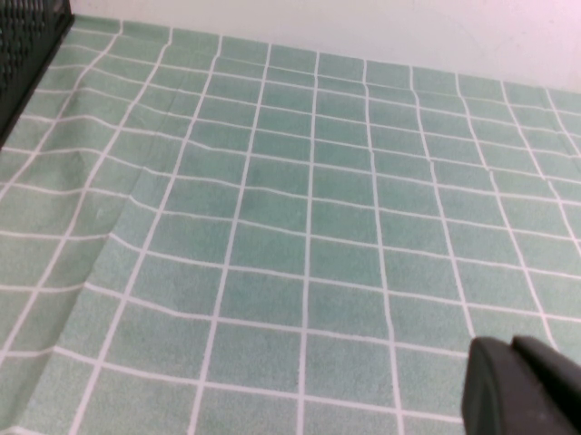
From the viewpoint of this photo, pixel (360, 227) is 358 mm away.
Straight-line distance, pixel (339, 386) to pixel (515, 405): 189 mm.
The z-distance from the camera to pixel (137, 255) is 305 mm.
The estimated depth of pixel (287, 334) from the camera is 285 mm.
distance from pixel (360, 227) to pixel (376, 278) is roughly 44 mm
